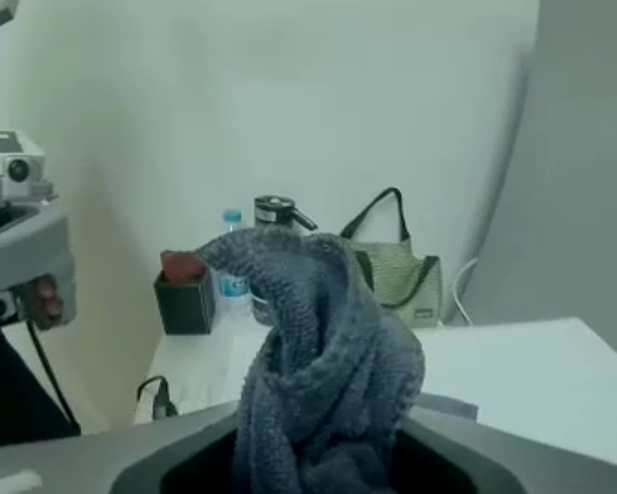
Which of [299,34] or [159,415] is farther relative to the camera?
[299,34]

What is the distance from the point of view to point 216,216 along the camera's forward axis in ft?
1.713

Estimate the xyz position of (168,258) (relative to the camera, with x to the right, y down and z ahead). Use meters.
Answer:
(-0.260, 0.019, 0.489)

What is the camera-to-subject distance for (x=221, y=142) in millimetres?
471

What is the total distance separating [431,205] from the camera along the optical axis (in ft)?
1.886

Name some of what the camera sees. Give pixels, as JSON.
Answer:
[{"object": "bunched cloth", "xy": [315, 432]}]

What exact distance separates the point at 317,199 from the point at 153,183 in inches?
12.20

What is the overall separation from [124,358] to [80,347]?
5.00 inches

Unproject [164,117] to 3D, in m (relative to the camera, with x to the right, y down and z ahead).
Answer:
(-0.249, -0.227, 0.438)

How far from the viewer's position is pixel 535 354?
0.498ft

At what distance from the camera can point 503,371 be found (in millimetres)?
141

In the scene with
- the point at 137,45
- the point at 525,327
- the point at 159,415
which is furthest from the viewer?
the point at 137,45

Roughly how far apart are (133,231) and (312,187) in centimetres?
36.3

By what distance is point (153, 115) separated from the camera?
1.423 feet

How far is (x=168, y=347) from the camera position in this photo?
0.479 metres

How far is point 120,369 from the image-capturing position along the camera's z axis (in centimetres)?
64.0

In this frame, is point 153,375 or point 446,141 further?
point 446,141

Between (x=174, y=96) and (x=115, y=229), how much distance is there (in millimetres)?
279
